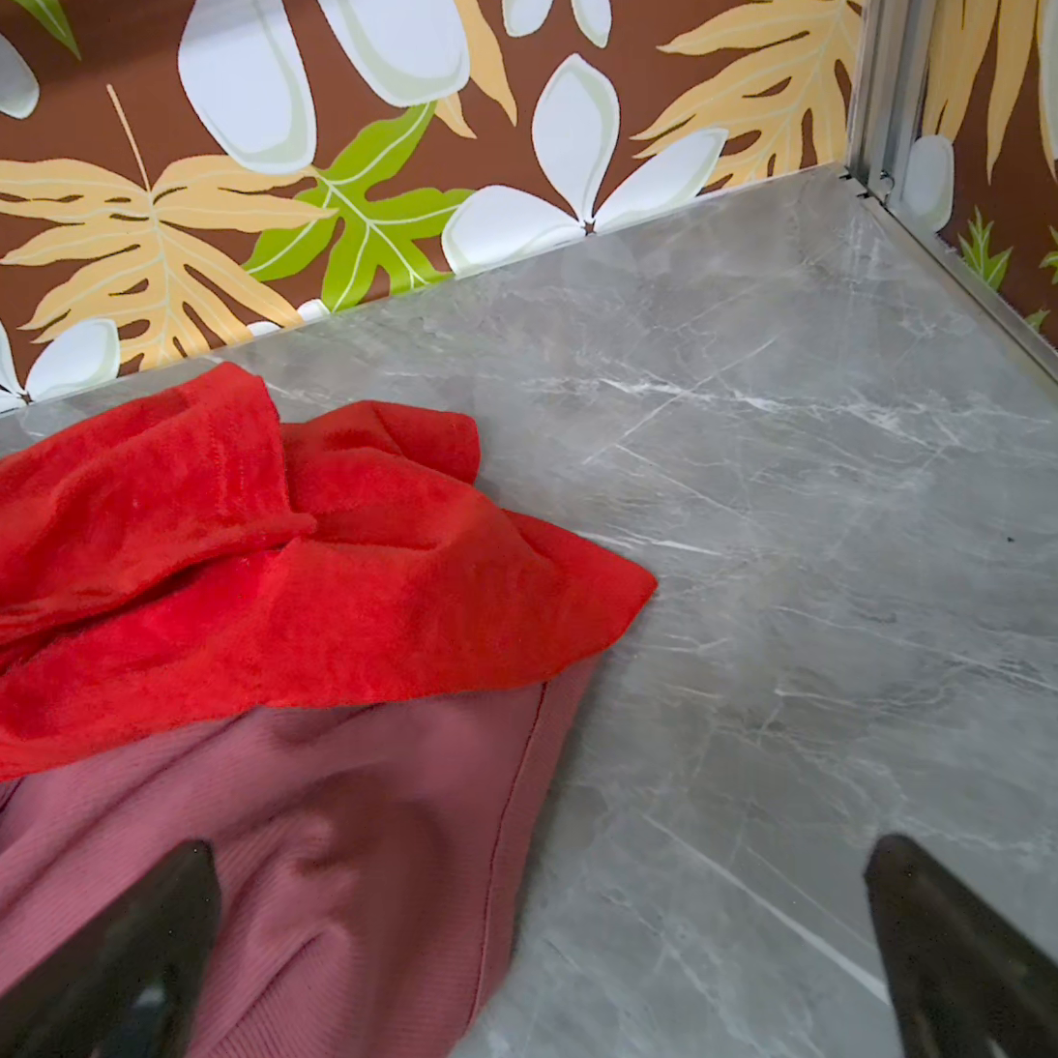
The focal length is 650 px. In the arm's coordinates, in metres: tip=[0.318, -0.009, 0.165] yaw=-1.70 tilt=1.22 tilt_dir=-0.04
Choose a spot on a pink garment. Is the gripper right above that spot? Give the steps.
Pink garment: at (362, 813)
Going straight down, the gripper lands at: (649, 1014)
Error right in the picture ≈ -0.067 m
Error up in the picture ≈ 0.037 m
Picture right, in the arm's axes = (cos(yaw), sin(yaw)) = (cos(-1.70), sin(-1.70)) = (-0.129, -0.992)
Picture up, in the arm's axes = (-sin(yaw), cos(yaw)) = (0.992, -0.129)
Move = error right * picture right + error up * picture up = -0.067 * (-0.129, -0.992) + 0.037 * (0.992, -0.129) = (0.045, 0.062) m
New position = tip + move = (0.318, -0.009) + (0.045, 0.062) = (0.363, 0.053) m
Length of the move = sqrt(0.045^2 + 0.062^2) = 0.077 m
Lined up (within 0.02 m)? 0.077 >= 0.02, so no
